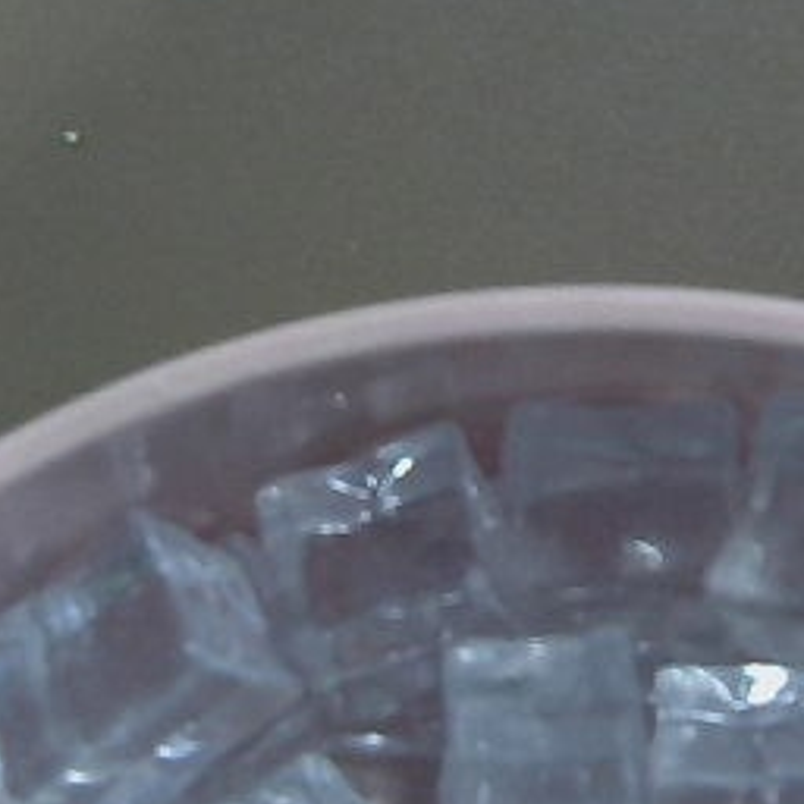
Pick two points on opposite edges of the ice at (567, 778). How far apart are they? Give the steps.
True span ≈ 2.1 cm
Endpoints: (442, 788), (642, 773)
Span in the image = √((642 − 442)² + (788 − 773)²) = 201 px
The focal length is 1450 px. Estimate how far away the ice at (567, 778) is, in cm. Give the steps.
Distance from the camera = focal length × true span / span in the image = 1450 × 2.1 / 201 = 15.1 cm
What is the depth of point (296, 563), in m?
0.147
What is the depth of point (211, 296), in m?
0.210
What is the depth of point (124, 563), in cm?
13.6
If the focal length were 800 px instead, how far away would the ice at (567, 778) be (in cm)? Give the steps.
Distance from the camera = focal length × true span / span in the image = 800 × 2.1 / 201 = 8.4 cm
